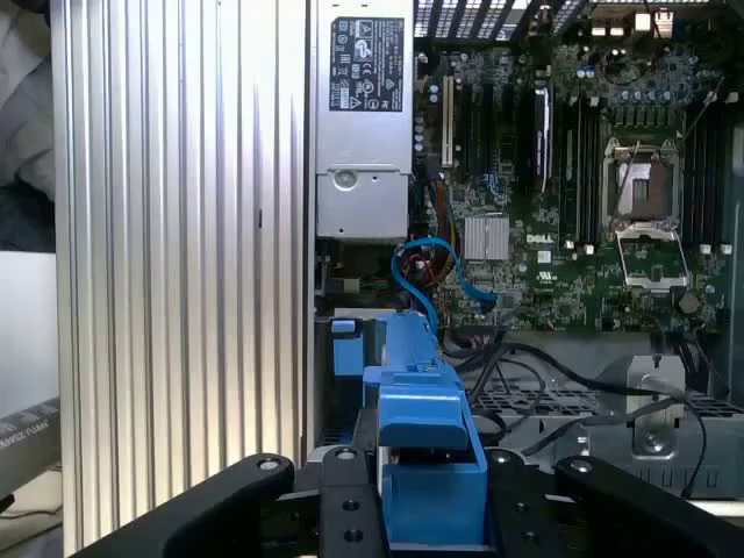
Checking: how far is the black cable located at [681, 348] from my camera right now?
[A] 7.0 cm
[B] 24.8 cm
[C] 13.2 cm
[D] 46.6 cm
D
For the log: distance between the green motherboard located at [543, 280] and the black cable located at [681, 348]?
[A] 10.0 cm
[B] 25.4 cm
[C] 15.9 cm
C
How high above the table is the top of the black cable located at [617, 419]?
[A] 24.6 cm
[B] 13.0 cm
B
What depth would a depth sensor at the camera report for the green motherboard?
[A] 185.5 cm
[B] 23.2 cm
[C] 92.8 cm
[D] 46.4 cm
D
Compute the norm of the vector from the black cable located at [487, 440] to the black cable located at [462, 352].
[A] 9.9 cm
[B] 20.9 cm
A
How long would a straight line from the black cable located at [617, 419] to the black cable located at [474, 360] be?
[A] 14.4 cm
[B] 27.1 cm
A
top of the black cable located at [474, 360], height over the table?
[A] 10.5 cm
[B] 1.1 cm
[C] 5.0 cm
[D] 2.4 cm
D
